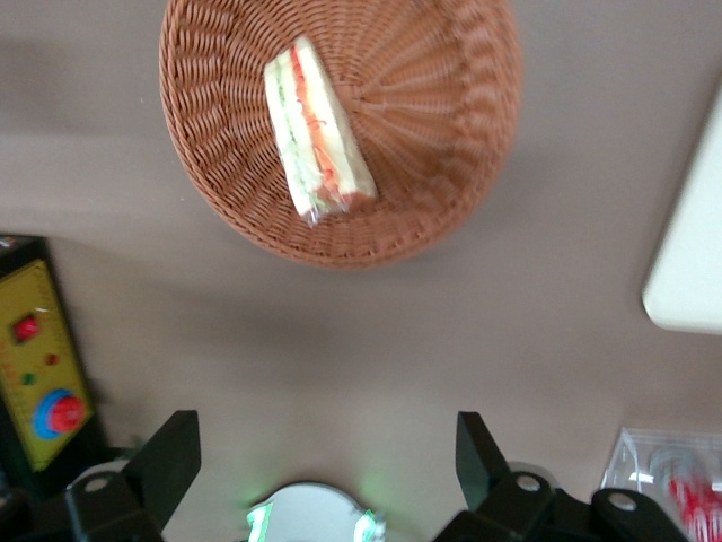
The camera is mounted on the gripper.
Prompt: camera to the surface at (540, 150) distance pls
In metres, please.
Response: approx. 0.409m

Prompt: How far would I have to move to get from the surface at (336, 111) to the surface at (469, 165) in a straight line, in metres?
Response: approx. 0.126m

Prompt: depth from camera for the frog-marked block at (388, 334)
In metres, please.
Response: frog-marked block not found

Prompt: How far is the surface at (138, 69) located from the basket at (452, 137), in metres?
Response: approx. 0.302m

